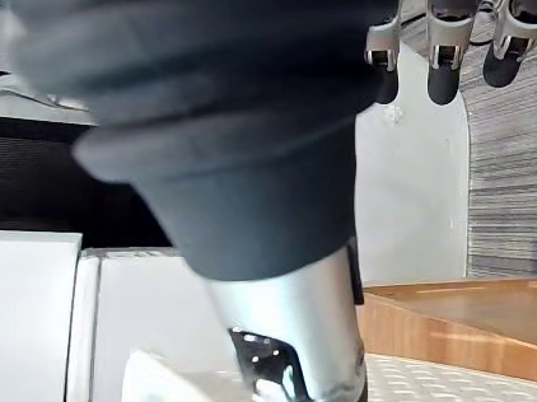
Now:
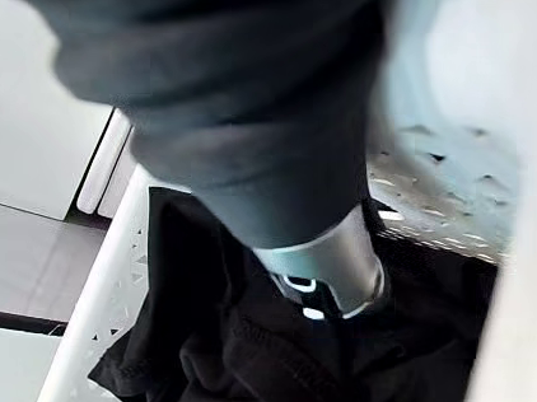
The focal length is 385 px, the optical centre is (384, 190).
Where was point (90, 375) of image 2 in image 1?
out of view
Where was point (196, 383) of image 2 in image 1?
out of view
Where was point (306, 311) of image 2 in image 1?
on the gripper
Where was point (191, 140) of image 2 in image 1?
moved
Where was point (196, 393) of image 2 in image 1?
out of view
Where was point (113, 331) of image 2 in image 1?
out of view
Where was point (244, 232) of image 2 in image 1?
on the gripper
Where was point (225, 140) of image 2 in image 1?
moved
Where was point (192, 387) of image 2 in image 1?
out of view
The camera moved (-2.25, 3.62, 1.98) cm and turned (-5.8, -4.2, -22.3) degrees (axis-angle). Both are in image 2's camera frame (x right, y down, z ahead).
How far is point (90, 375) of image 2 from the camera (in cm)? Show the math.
Match in image 1: out of view, so can't triangulate
Depth ~ 16.8 cm
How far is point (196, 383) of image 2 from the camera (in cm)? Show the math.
Match in image 1: out of view, so can't triangulate
Depth ~ 12.7 cm
